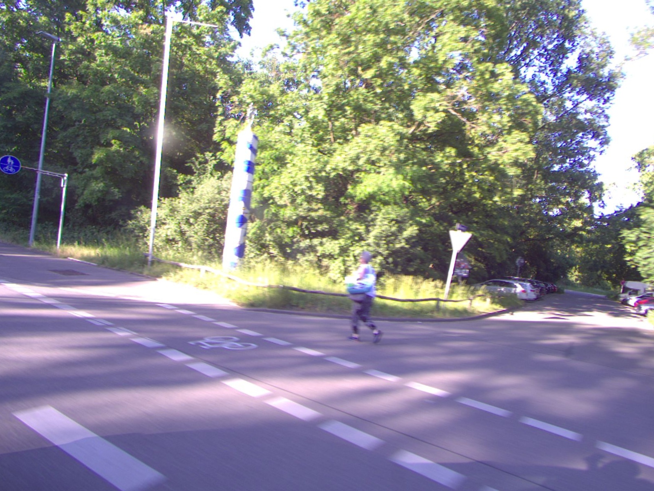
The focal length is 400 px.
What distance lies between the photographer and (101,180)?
59.0 ft

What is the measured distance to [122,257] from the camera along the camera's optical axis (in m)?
14.0

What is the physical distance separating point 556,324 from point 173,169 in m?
19.3

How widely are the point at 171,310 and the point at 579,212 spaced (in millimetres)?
49208

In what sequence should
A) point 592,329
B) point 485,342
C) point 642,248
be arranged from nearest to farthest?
point 485,342 → point 592,329 → point 642,248

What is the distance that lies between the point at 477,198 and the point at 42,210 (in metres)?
23.6

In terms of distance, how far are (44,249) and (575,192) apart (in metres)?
46.0

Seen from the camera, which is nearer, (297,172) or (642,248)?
(297,172)

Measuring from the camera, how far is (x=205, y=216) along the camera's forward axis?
53.1 ft

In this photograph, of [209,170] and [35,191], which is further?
[35,191]

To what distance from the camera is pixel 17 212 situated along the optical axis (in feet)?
65.9

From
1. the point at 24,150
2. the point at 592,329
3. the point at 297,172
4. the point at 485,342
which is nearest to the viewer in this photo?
the point at 485,342

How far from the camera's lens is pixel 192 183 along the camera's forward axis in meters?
18.4

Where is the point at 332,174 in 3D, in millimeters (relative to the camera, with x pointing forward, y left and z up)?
(12810, -181, 2138)

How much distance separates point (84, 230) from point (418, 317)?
617 inches

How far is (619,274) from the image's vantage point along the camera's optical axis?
2125 inches

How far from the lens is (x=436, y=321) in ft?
39.1

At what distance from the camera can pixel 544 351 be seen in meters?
8.91

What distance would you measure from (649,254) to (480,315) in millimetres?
8686

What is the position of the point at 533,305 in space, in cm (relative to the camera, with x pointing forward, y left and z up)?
(2645, -1388, -385)

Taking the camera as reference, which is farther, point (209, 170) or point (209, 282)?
point (209, 170)

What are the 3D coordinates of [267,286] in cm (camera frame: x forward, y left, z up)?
(1061, 153, -104)

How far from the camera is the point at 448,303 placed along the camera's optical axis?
1458cm
